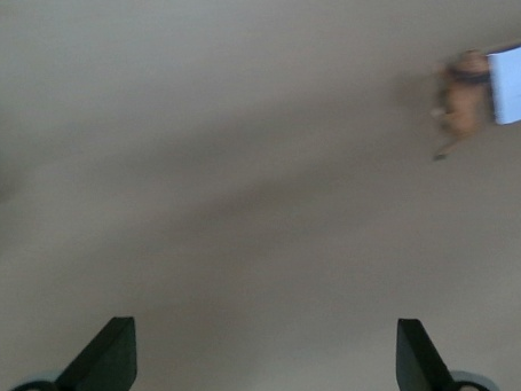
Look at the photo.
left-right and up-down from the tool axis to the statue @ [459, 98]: 19.2 centimetres right / 10.3 centimetres up
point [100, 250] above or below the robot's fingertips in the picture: above
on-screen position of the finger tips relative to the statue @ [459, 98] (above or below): below
